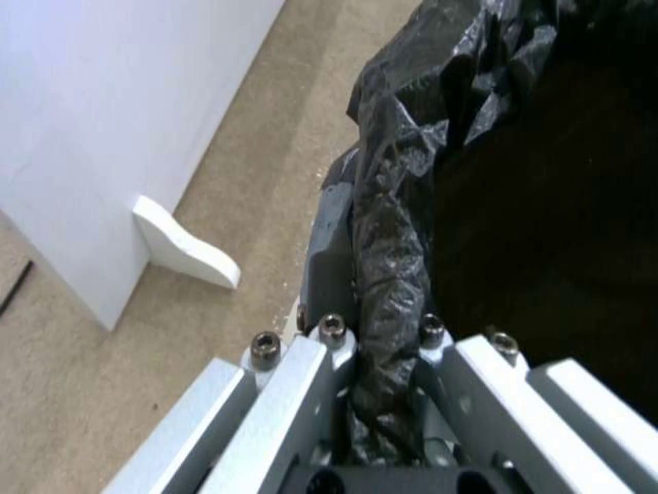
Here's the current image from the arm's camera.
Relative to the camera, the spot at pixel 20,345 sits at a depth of 469 mm.
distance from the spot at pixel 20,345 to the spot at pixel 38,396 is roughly 69 mm
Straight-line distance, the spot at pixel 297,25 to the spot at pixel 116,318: 655 mm.
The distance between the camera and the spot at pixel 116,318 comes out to 469 mm.
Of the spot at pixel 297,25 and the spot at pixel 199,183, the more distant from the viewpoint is the spot at pixel 297,25.
